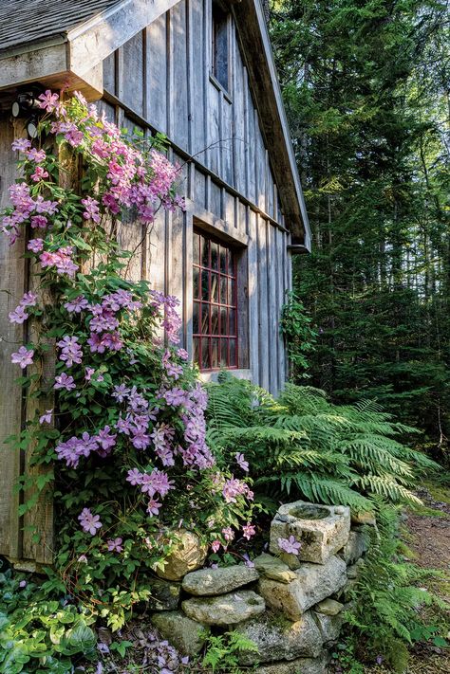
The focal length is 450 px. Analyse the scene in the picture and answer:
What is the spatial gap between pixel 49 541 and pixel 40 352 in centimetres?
100

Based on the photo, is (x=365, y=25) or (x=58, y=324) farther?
(x=365, y=25)

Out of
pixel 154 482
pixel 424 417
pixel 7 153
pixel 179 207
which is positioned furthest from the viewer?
pixel 424 417

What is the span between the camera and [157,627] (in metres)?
2.32

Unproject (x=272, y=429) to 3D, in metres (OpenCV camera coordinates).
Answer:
(0.33, 0.63, 3.06)

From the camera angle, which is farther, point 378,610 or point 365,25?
point 365,25

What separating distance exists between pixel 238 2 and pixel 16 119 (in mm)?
3794

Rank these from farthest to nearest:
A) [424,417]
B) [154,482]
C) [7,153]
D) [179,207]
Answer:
1. [424,417]
2. [179,207]
3. [7,153]
4. [154,482]

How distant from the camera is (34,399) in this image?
96.7 inches

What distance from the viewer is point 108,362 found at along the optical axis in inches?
94.0

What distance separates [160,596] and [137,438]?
2.91 ft

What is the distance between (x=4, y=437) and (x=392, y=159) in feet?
33.4

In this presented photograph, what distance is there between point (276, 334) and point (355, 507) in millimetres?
3210

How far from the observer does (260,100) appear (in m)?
5.71

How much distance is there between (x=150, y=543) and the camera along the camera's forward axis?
92.3 inches

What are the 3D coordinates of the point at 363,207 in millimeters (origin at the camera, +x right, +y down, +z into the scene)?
(2832, -2667, 9242)

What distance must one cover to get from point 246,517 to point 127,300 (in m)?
1.69

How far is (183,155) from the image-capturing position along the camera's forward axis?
3938 millimetres

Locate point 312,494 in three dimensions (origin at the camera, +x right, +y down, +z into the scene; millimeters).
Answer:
(591, 1060, 3033)

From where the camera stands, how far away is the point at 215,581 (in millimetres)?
2330

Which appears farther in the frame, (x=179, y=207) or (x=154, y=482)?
(x=179, y=207)

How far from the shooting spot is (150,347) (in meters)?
2.68

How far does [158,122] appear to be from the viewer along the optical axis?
356cm
